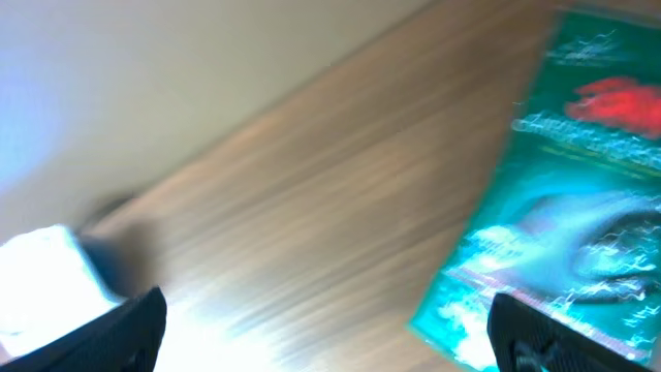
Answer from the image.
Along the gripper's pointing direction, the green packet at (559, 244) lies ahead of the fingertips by 17.0cm.
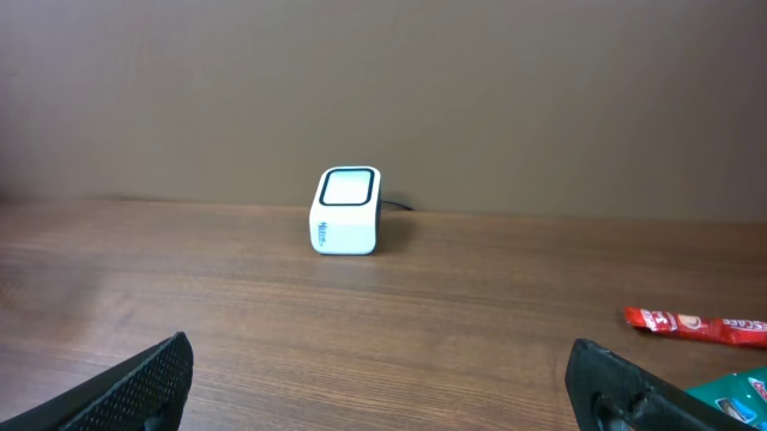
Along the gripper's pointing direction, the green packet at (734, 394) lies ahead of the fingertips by 10.9cm.
